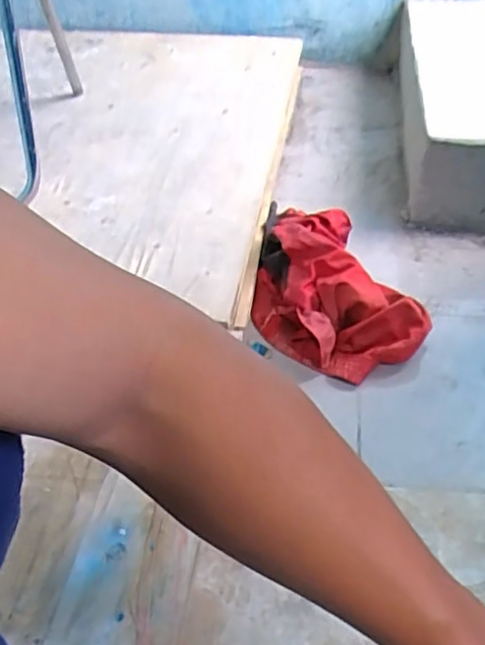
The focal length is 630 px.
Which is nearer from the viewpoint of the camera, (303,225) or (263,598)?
(263,598)

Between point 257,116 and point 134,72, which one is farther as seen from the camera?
point 134,72

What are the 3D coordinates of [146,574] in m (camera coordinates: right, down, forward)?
(-0.095, 0.249, 0.626)

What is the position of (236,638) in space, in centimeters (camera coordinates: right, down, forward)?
(-0.6, 33.3, 66.3)

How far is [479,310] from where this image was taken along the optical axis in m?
1.025

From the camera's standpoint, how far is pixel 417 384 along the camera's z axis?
0.917 meters

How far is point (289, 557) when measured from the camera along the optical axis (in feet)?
0.955

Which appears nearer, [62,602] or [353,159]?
[62,602]

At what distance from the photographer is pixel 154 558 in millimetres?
638

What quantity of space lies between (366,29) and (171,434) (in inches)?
64.58

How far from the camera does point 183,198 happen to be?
3.572 feet

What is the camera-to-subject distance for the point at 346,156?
1.385m

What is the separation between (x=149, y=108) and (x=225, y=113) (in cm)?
19.0

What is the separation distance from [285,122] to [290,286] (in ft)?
1.973

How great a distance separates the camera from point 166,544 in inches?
25.52

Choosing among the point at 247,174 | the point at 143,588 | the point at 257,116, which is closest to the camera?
the point at 143,588

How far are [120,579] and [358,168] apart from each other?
100.8 cm

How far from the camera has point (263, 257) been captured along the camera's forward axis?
1.039 metres

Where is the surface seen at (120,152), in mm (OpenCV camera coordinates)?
(-227, -317, 1181)

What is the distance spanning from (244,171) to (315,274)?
291 millimetres

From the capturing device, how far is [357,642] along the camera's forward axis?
2.142 feet

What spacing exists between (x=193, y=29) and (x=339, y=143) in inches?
22.39

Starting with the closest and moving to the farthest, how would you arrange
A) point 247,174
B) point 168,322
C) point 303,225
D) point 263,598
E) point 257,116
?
point 168,322, point 263,598, point 303,225, point 247,174, point 257,116
